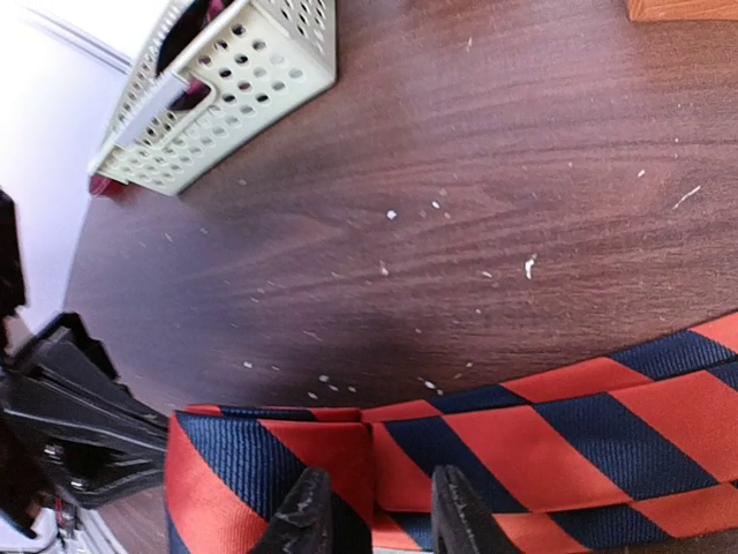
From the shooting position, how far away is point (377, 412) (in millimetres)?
144

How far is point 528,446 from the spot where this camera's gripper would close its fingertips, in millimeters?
48

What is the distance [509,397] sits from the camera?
11.9cm

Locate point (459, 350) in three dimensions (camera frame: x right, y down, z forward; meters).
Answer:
(0.031, 0.027, 0.137)

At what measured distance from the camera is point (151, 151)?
0.816ft

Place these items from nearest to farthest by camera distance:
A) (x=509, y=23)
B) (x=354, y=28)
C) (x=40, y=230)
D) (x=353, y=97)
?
(x=509, y=23), (x=353, y=97), (x=354, y=28), (x=40, y=230)

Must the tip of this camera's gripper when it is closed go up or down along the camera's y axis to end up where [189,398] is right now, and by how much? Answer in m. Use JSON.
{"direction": "down", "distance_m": 0.025}

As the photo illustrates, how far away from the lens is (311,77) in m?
0.214

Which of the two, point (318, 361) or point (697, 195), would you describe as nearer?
point (697, 195)

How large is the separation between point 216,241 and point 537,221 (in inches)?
7.99

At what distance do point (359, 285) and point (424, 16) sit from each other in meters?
0.166

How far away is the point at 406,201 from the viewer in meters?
0.169

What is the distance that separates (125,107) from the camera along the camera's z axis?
0.284m

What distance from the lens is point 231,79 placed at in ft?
0.664

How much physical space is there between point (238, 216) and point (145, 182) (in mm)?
116

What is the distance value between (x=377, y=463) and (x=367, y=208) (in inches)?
4.37

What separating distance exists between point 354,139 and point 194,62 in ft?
0.339

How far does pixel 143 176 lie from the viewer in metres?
0.274

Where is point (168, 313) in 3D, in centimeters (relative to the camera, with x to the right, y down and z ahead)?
(-15.4, 2.9, 26.5)

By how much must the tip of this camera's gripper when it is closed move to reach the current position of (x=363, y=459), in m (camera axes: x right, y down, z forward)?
(-0.005, 0.001, 0.017)

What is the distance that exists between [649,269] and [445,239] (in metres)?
0.078

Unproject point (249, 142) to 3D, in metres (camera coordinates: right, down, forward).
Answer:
(-0.090, -0.095, 0.263)

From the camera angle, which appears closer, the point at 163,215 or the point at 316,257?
the point at 316,257

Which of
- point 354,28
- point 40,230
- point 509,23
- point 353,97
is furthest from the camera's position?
point 40,230

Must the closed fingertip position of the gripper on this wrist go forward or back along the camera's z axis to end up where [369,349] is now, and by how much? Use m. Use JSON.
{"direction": "forward", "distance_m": 0.067}

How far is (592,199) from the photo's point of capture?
0.123m
